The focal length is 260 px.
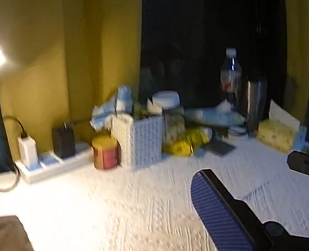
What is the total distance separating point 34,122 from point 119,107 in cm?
19.3

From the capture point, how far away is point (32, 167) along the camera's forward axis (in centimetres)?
51.0

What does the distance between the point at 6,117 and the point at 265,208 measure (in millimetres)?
546

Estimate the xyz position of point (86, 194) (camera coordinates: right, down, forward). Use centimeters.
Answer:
(-12.8, 13.7, 49.3)

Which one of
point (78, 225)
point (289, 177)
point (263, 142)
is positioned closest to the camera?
point (78, 225)

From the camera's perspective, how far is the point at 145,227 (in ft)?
1.389

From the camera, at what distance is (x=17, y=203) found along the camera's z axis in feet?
1.424

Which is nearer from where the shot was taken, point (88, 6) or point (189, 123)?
point (88, 6)

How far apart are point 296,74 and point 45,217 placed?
88.5 centimetres

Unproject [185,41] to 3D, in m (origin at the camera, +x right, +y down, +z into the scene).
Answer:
(0.143, -0.349, 1.088)

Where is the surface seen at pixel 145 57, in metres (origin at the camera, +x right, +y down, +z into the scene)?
(-0.027, -0.253, 0.969)

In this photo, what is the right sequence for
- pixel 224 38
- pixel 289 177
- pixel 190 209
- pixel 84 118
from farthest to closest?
pixel 224 38 → pixel 84 118 → pixel 289 177 → pixel 190 209

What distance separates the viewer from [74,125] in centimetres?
59.2

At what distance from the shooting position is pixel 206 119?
0.673 meters

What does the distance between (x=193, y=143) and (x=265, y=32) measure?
0.713 metres

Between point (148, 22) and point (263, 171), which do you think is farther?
point (148, 22)

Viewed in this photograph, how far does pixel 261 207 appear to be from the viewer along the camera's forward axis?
0.448m

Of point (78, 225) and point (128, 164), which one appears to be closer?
point (78, 225)

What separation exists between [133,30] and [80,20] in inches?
4.74

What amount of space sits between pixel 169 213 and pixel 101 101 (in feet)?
1.028

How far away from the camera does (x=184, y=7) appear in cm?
106.7

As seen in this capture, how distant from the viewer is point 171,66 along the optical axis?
103.9 cm

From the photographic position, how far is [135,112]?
59.4 cm
